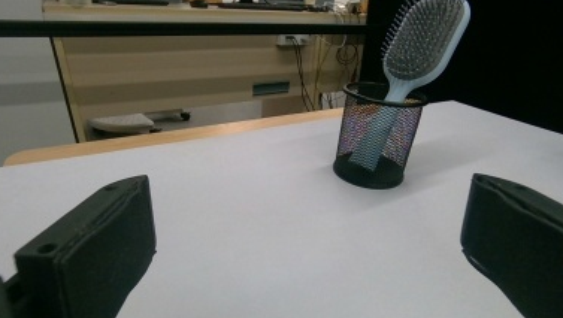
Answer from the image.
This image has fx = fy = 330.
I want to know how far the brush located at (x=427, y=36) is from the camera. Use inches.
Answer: 13.9 in.
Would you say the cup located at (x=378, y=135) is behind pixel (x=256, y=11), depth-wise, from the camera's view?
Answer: Nope.
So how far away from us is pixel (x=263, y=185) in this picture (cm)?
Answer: 35.0 cm.
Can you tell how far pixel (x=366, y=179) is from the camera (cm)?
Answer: 35.8 cm.
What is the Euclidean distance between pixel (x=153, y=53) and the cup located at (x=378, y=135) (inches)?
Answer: 48.9 in.
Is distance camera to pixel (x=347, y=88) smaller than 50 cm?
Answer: Yep.
